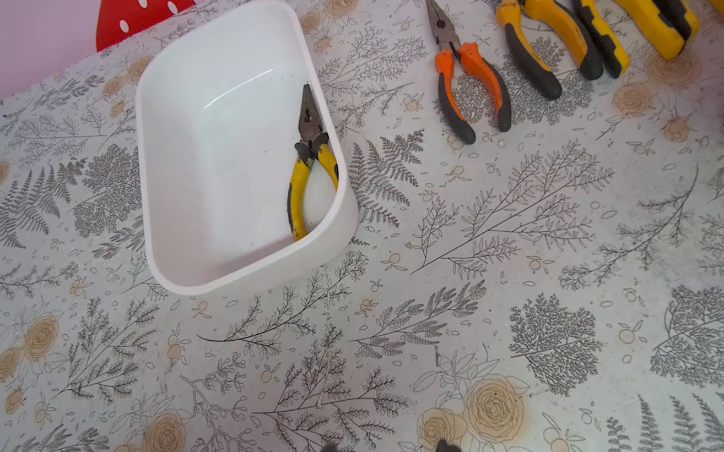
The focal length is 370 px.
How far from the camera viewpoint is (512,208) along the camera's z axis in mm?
269

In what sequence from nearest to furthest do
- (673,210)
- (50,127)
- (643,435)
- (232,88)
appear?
(643,435), (673,210), (232,88), (50,127)

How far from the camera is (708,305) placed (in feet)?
0.680

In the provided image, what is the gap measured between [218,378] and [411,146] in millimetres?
236

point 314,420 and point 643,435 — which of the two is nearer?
point 643,435

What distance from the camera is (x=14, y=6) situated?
0.488 metres

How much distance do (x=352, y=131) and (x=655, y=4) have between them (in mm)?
268

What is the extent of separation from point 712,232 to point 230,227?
1.214 ft

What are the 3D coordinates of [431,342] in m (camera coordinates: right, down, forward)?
(0.051, 0.078, 0.256)

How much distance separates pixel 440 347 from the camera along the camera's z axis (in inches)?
9.94

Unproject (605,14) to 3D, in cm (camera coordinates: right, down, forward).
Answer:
(20.7, -16.7, 30.1)

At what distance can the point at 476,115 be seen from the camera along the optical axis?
30.7 cm

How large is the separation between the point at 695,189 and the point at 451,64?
20.1cm

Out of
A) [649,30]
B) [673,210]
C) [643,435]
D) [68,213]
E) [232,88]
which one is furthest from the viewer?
[68,213]

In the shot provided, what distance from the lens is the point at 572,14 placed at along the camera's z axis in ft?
0.952

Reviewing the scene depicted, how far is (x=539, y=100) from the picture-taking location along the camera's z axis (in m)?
0.293

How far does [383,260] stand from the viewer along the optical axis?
28.9 centimetres

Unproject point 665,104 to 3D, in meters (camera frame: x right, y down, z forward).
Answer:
(0.227, -0.085, 0.258)

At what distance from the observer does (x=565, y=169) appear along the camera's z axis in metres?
0.266

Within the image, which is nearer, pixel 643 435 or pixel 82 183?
pixel 643 435

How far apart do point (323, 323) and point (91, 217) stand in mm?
287

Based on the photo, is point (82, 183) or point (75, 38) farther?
point (75, 38)

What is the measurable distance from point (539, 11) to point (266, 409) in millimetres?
371
